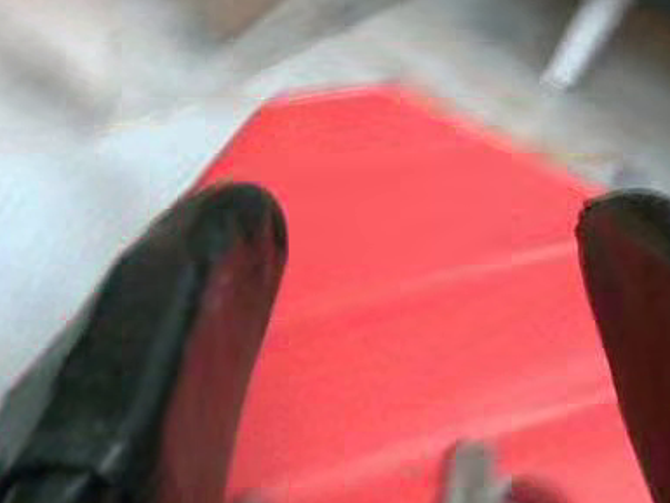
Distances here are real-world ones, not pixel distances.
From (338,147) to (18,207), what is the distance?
57.7 cm

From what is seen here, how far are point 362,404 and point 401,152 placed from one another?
0.10 metres

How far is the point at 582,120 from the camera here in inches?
37.06

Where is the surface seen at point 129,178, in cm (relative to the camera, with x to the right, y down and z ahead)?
(-22.0, -7.9, 78.0)

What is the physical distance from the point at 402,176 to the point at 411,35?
0.78 m

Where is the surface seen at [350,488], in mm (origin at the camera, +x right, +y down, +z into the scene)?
(4, 61, 184)

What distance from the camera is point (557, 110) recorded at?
94.4 cm

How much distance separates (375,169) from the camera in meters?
0.25

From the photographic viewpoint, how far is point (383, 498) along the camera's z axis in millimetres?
184

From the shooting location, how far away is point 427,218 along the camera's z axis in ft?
0.80

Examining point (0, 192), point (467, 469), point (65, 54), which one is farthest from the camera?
point (65, 54)

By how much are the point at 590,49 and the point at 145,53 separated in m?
0.56

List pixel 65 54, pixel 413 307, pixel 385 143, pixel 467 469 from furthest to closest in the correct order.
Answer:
1. pixel 65 54
2. pixel 385 143
3. pixel 413 307
4. pixel 467 469

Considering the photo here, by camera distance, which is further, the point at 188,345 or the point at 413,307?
the point at 413,307

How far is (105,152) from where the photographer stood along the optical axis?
79.3 centimetres

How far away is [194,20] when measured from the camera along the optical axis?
3.037 ft

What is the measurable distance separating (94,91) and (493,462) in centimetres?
75.9

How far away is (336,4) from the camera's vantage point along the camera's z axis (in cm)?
99.1

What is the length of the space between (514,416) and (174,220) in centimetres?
15.3

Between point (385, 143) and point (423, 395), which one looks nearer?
point (423, 395)

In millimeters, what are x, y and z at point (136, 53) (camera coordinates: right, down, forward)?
(-242, -244, 879)

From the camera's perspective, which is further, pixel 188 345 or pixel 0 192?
pixel 0 192

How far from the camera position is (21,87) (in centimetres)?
82.4
